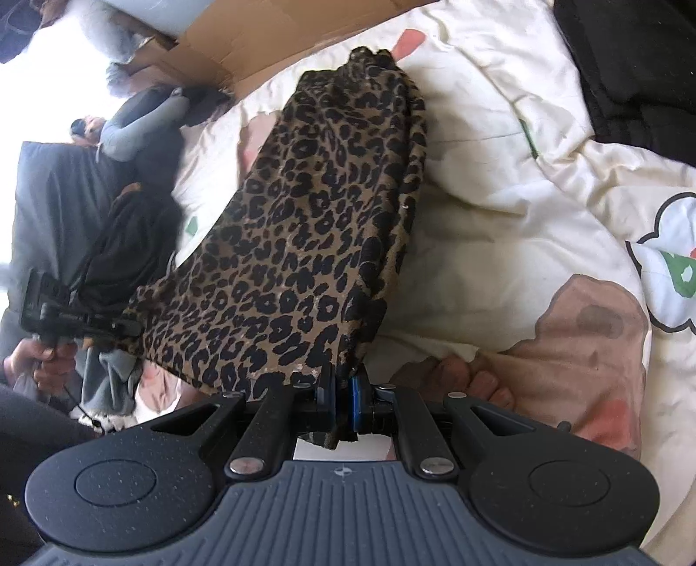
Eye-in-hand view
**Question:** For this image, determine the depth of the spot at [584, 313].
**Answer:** 15.2 centimeters

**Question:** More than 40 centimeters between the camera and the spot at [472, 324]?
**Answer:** No

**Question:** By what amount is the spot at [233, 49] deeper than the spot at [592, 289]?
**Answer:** 39.5 centimeters

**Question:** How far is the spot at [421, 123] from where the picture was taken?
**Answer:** 22.8 centimeters

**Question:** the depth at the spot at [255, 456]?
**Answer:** 5.6 centimeters

